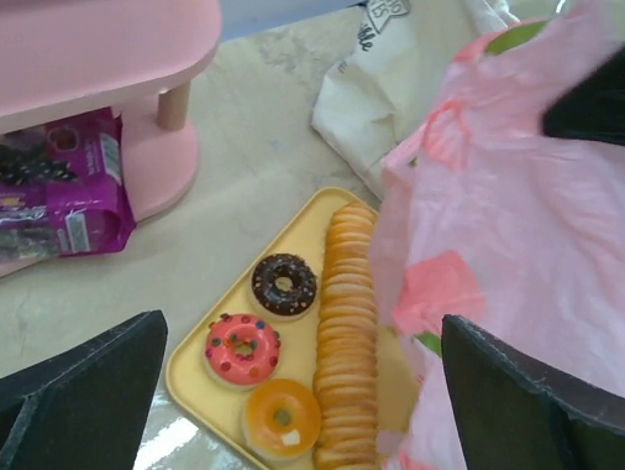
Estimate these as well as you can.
Q1. After spinning the image a full circle, would the packet at x=38, y=191 lie left or right of centre?
A1. left

Q2. If this photo were printed mirror-reversed across a two-page spread, which page would the yellow tray at x=216, y=406 be on, left or right?
A2. right

Q3. To lose sight of the yellow tray at x=216, y=406 as quickly as possible by panning, which way should the camera go, left or right?
A3. right

Q4. Which vertical edge of the frame is not the closest one to the packet at x=38, y=191, right or left?
A4. right

